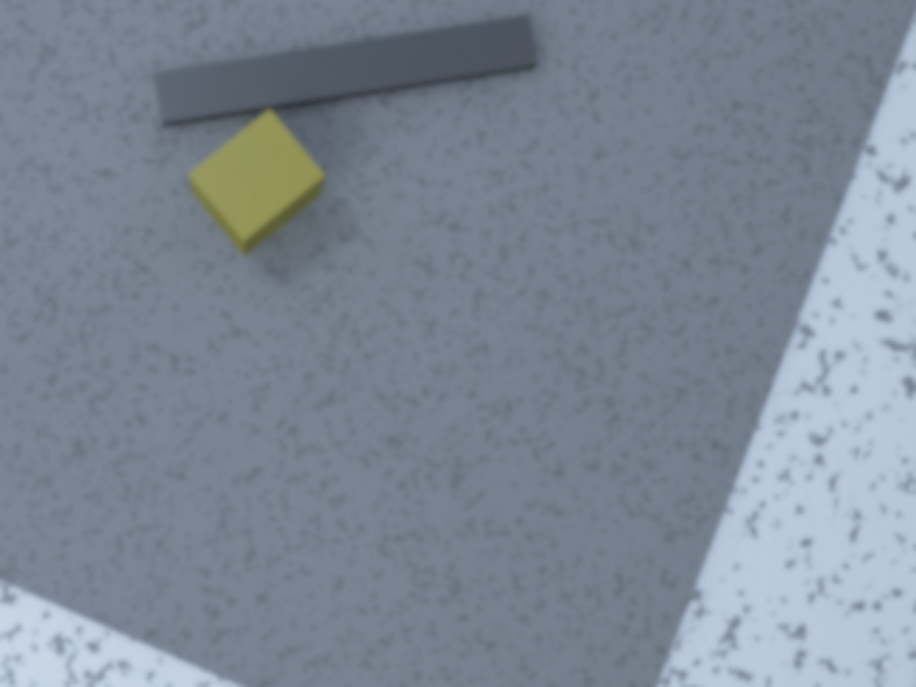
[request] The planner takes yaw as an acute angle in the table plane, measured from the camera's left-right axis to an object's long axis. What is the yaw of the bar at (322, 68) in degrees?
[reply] roughly 10 deg
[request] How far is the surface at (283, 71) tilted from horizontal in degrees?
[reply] roughly 0 deg
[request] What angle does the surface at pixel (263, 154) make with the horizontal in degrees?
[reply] roughly 0 deg
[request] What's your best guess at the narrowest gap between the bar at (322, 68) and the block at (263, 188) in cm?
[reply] roughly 0.8cm
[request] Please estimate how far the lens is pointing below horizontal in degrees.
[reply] roughly 82 deg
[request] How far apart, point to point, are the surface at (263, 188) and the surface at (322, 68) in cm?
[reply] roughly 6.4cm
